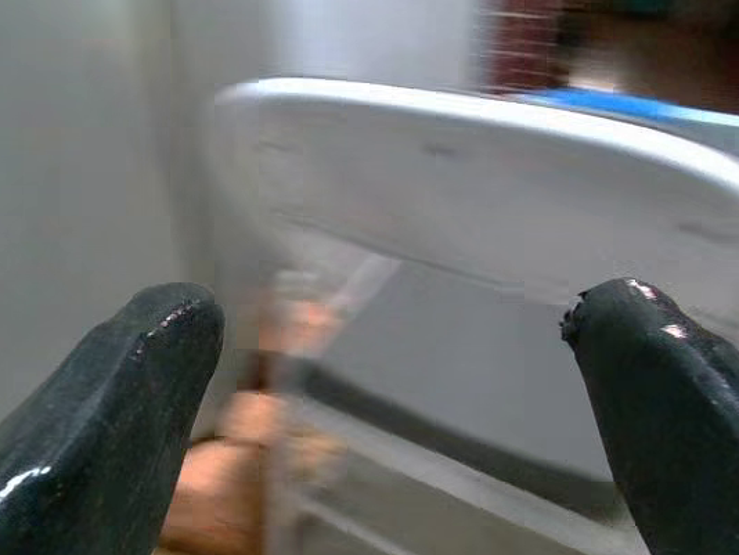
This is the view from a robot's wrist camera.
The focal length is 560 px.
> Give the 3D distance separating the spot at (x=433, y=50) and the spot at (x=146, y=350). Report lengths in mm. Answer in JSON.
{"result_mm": 865}
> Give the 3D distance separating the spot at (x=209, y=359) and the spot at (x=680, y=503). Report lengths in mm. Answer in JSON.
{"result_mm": 74}
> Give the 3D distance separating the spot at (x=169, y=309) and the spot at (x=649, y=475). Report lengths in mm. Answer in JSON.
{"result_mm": 73}
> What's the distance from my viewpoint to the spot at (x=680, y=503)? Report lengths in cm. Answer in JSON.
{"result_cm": 7.3}
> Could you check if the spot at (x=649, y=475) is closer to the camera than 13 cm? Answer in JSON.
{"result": true}
